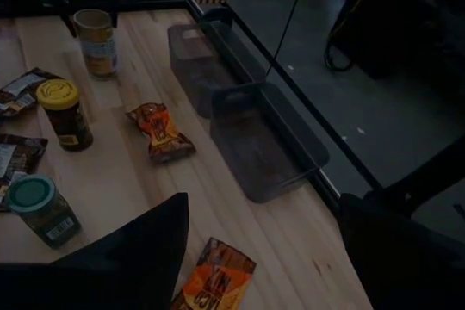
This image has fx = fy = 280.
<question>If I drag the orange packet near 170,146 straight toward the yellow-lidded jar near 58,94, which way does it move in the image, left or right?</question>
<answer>Left.</answer>
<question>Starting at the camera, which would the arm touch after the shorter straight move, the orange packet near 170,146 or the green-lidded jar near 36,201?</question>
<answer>The green-lidded jar.</answer>
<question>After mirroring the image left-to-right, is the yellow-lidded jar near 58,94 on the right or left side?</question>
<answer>Right.</answer>
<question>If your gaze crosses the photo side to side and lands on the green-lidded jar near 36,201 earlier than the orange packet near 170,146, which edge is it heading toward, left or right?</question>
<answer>Right.</answer>
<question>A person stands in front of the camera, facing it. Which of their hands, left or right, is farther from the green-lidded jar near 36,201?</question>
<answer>Left.</answer>
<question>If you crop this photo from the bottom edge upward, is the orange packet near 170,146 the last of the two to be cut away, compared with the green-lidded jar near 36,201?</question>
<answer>Yes.</answer>
